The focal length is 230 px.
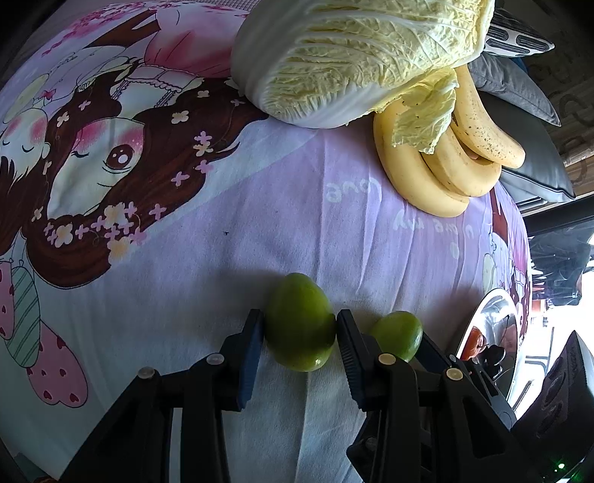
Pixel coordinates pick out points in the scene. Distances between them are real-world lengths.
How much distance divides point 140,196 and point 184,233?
3.9 cm

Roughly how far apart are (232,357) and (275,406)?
0.07 m

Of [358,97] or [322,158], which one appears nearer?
[358,97]

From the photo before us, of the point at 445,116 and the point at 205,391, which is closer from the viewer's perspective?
the point at 205,391

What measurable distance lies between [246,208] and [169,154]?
6.4 centimetres

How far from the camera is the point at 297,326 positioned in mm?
106

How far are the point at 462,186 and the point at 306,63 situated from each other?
16.2cm

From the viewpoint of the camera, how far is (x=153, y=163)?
4.78 inches

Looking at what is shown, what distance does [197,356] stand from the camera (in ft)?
0.36

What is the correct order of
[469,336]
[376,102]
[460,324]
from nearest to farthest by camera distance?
[376,102]
[469,336]
[460,324]

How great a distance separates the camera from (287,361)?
0.345 ft

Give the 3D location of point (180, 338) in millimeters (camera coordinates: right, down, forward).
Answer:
(-65, 52, 108)

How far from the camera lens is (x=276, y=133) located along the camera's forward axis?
0.16m

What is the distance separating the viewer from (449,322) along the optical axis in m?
0.18

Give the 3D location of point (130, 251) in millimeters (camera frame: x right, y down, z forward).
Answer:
(-95, 4, 108)

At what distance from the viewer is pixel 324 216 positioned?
0.15 m

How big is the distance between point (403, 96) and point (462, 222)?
196mm

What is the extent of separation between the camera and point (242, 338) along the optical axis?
3.62 inches

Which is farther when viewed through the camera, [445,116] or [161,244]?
[161,244]

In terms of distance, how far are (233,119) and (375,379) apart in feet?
0.57

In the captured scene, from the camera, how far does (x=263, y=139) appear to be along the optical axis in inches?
5.94

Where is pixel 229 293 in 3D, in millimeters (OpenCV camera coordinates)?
(-38, 29, 123)

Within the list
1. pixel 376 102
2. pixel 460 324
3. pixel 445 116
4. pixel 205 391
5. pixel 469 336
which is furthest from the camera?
pixel 460 324
